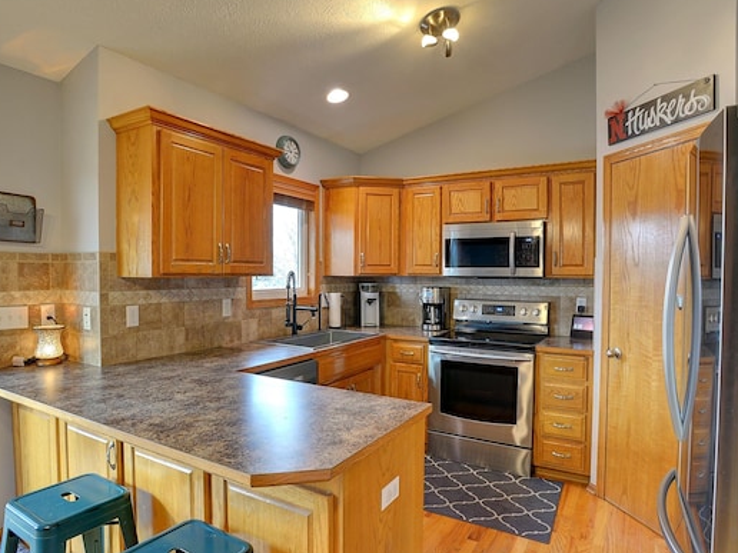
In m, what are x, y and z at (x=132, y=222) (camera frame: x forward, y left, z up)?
(2.36, 1.24, 0.28)

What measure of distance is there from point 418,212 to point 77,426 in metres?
2.92

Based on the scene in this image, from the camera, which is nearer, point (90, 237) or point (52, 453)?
point (52, 453)

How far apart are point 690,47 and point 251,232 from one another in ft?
8.36

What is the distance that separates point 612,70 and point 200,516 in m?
3.13

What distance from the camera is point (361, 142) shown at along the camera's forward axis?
14.2 feet

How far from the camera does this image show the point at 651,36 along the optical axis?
2.48 meters

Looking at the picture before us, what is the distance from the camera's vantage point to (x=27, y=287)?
235 cm

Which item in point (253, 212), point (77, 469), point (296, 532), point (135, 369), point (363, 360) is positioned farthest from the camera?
point (363, 360)

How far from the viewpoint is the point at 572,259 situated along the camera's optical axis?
11.0 ft

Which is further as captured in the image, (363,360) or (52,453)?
(363,360)

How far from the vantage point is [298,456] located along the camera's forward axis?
121 cm

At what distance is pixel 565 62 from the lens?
3.59 m

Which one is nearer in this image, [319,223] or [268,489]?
[268,489]

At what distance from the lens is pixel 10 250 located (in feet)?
7.52

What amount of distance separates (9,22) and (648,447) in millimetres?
3798

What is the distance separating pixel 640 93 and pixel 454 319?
2.19m

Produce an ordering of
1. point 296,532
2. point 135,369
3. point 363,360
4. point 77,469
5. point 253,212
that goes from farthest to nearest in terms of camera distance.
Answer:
point 363,360
point 253,212
point 135,369
point 77,469
point 296,532

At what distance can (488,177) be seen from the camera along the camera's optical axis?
3.65 m

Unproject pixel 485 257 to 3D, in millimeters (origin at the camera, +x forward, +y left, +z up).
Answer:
(3617, -935, 146)

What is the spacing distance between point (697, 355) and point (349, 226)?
120 inches

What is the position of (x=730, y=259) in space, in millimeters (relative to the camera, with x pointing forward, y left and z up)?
(1060, -848, 39)

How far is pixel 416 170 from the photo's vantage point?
4343 mm
